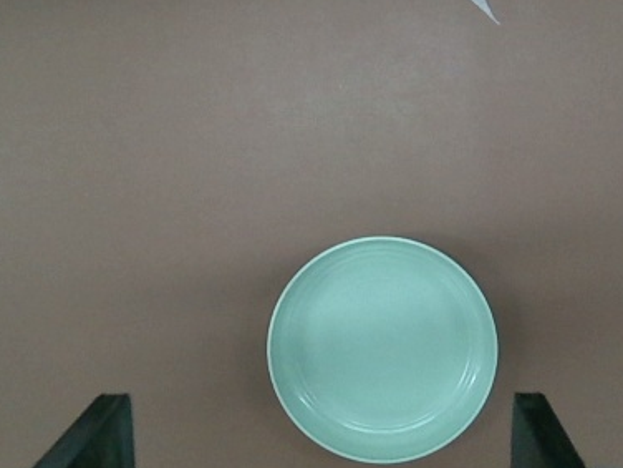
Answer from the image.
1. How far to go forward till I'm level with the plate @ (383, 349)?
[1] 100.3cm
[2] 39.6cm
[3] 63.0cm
[2] 39.6cm
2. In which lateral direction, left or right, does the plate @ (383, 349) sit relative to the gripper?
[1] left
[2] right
[2] right
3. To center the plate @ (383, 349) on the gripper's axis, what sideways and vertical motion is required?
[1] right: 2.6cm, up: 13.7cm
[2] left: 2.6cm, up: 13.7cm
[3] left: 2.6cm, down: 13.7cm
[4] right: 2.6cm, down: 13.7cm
[4] right: 2.6cm, down: 13.7cm
